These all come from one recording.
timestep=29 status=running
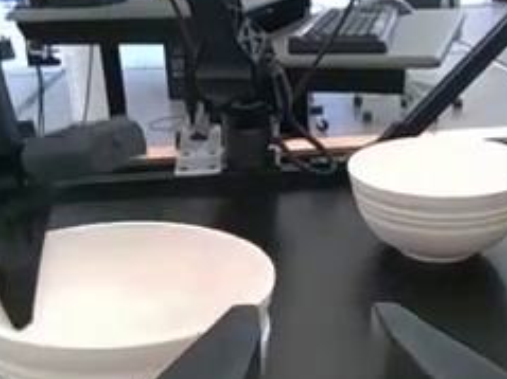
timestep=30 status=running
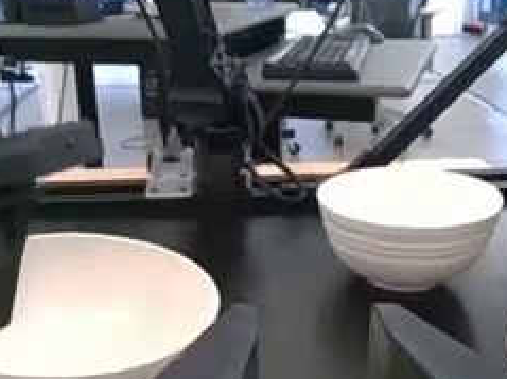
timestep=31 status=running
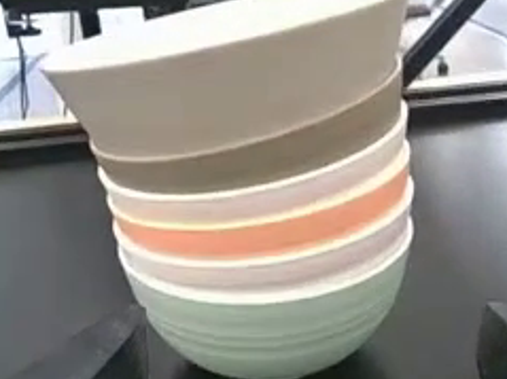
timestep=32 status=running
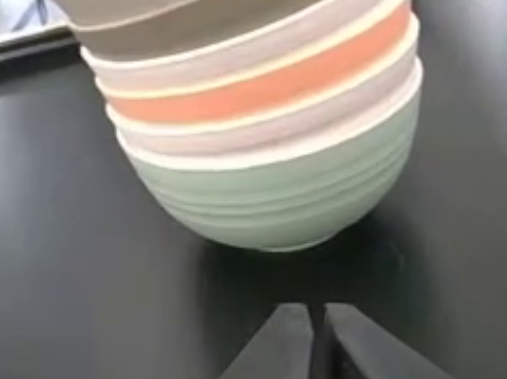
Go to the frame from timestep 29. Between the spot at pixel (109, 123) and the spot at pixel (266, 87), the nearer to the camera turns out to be the spot at pixel (109, 123).
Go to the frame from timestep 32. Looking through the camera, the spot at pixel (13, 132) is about 57.1 cm away.
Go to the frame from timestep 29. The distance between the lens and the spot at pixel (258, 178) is 73.6 cm.
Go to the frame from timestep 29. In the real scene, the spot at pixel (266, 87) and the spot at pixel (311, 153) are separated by 9.8 cm, point to point.
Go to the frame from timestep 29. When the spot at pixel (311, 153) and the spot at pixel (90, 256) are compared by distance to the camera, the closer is the spot at pixel (90, 256).
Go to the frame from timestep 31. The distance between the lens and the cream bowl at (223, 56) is 24.1 cm.
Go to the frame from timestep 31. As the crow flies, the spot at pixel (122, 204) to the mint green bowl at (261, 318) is 7.9 cm.
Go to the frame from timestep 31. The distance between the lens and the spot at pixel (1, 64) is 423.8 cm.
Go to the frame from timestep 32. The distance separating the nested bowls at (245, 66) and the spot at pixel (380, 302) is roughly 12.3 cm.
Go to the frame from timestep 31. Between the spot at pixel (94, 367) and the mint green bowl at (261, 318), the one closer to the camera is the spot at pixel (94, 367).
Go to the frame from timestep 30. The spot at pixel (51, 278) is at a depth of 40.4 cm.
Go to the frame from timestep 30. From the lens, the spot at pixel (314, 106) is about 112.3 cm away.
